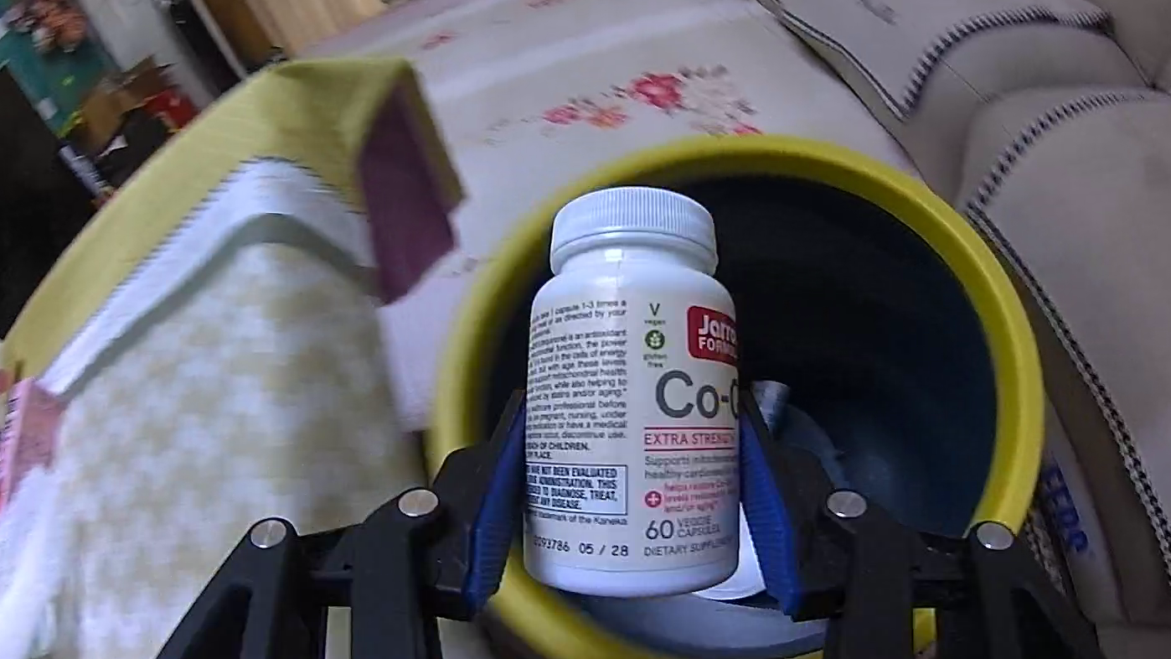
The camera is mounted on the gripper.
the white supplement bottle at column 631, row 402 depth (from camera):
9 centimeters.
the white supplement bottle at column 631, row 402 grip opening:
4 centimeters.
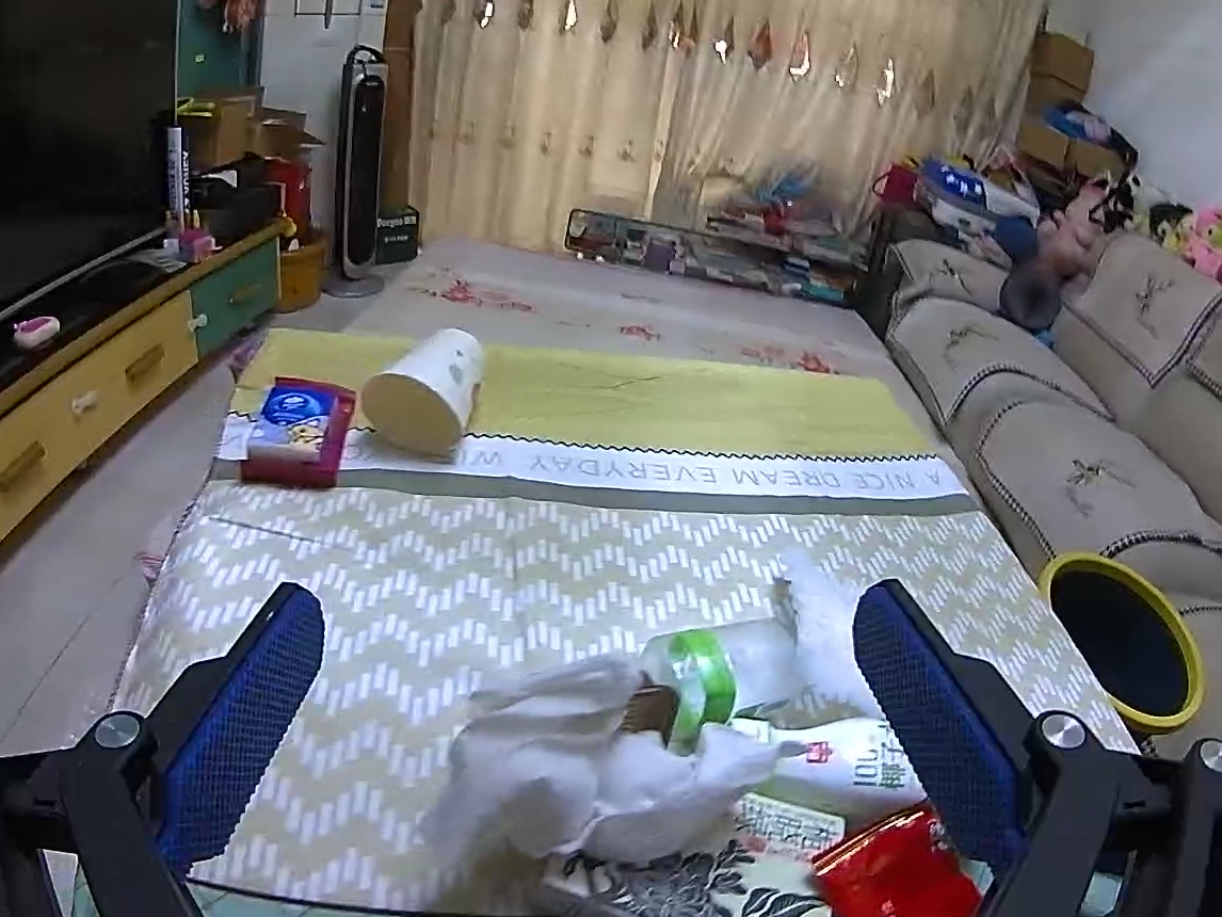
the red packet at column 895, row 903 depth (from camera):
19 centimeters.
